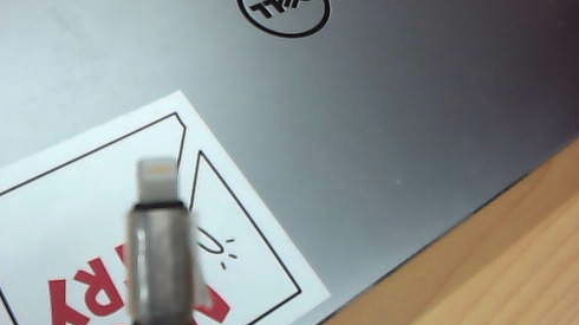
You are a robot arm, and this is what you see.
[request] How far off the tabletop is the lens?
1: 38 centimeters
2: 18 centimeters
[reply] 2: 18 centimeters
